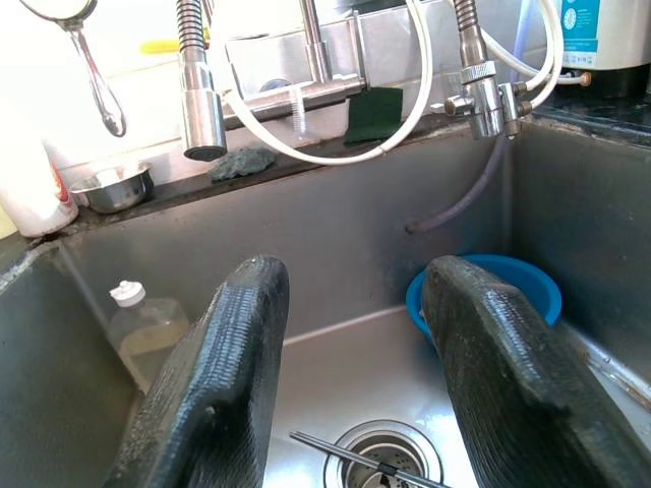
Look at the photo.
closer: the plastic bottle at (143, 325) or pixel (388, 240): the plastic bottle at (143, 325)
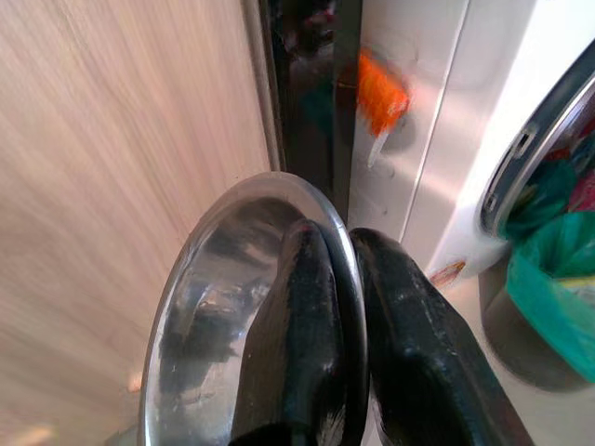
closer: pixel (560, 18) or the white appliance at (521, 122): pixel (560, 18)
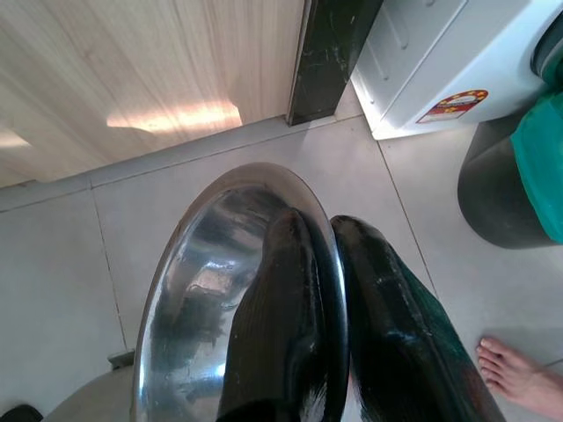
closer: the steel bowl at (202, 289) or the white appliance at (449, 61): the steel bowl
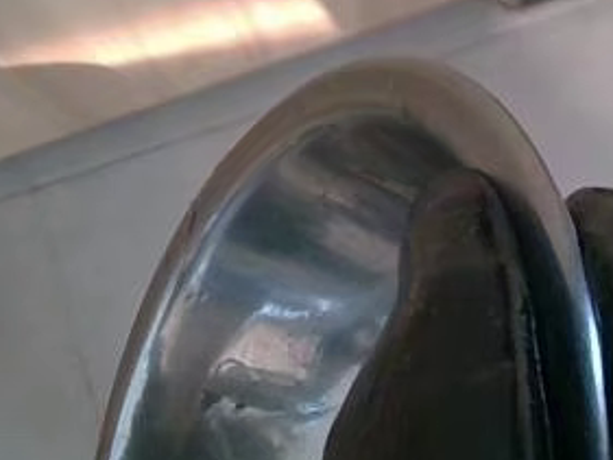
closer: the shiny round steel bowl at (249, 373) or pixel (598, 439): pixel (598, 439)
